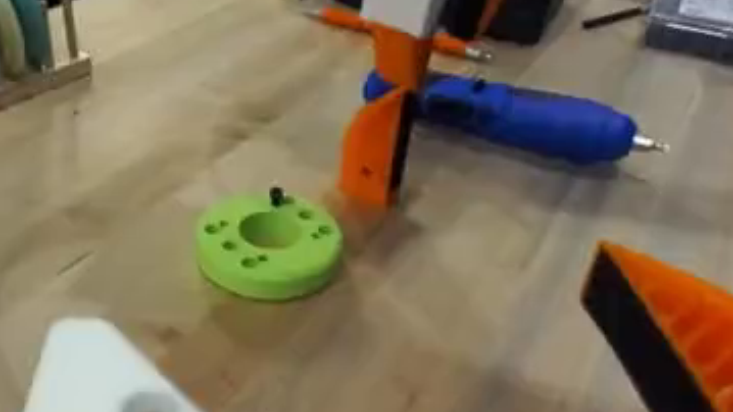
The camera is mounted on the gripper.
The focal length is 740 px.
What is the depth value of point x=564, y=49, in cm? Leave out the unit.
79.3

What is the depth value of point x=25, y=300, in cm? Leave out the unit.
39.6

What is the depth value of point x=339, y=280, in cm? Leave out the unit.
45.0

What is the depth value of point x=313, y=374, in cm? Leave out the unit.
38.5

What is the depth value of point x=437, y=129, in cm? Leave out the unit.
62.2

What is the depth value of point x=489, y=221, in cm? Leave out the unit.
52.2

